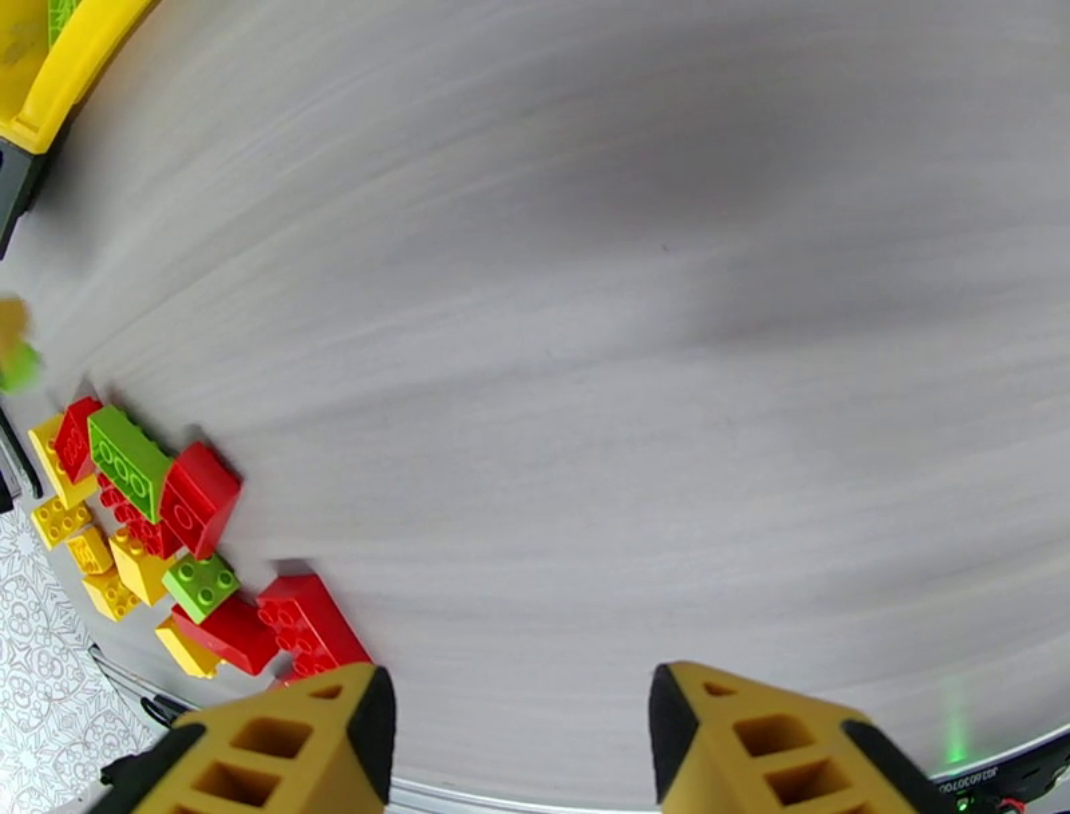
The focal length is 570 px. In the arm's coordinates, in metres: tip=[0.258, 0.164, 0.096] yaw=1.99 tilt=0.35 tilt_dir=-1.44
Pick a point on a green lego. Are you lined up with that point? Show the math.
Green lego: pixel (131, 462)
Going straight down, the gripper lands at: (634, 475)
Offset right in the picture ≈ -0.233 m
Offset up in the picture ≈ -0.023 m, ignoring height (the point only appears above the landing spot because of the viewpoint)
Picture right, in the arm's axes = (cos(yaw), sin(yaw)) = (cos(1.99), sin(1.99)) = (-0.407, 0.913)
Picture up, in the arm's axes = (-sin(yaw), cos(yaw)) = (-0.913, -0.407)
Move = offset right × picture right + offset up × picture up = -0.233 × (-0.407, 0.913) + (-0.023) × (-0.913, -0.407) = (0.116, -0.203) m
New position = tip + move = (0.258, 0.164) + (0.116, -0.203) = (0.374, -0.039) m
Length of the move = √(0.116² + (-0.203)²) = 0.234 m
Lined up (within 0.02 m)? 0.234 ≥ 0.02, so no
